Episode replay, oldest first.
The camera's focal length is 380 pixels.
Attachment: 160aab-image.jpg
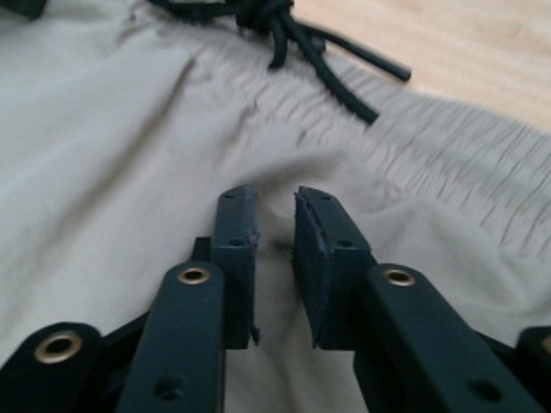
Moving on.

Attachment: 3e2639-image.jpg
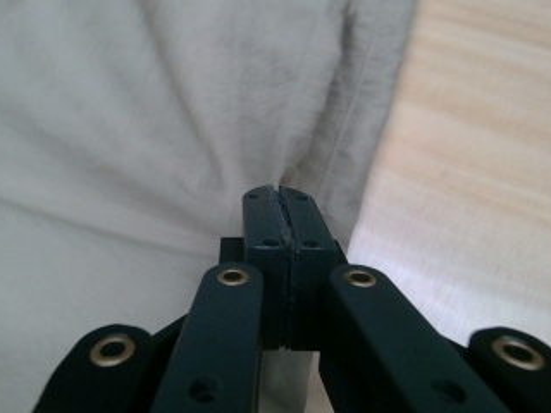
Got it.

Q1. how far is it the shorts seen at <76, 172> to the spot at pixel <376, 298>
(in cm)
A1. 10.5 cm

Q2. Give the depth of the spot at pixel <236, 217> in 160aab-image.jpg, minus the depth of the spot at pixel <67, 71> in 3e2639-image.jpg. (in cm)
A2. -6.4 cm

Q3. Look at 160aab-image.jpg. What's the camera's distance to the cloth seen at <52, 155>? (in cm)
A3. 14.0 cm

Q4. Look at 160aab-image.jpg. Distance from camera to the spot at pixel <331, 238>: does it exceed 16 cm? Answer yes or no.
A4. no

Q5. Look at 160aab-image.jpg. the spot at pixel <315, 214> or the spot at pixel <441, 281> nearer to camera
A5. the spot at pixel <315, 214>

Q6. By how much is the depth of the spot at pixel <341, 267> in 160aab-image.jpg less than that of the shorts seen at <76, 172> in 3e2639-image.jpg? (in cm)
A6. 4.6 cm

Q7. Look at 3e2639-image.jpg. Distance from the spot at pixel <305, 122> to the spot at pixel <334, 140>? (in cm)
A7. 1.3 cm

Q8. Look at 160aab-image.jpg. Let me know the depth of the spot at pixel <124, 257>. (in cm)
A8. 11.1 cm

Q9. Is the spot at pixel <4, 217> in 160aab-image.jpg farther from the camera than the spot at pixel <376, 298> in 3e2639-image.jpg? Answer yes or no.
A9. yes

